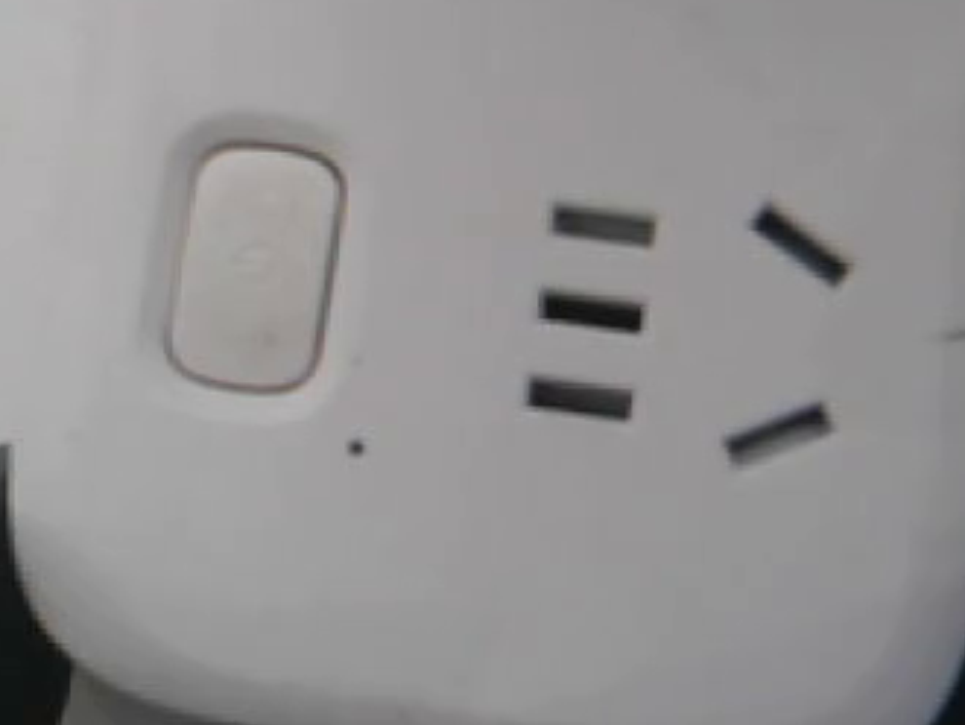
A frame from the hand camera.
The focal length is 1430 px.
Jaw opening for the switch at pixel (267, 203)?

1.1 cm

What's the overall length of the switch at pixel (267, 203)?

1.7 cm

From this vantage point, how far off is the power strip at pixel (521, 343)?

9.8 cm

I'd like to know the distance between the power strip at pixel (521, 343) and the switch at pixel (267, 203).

2.0 cm

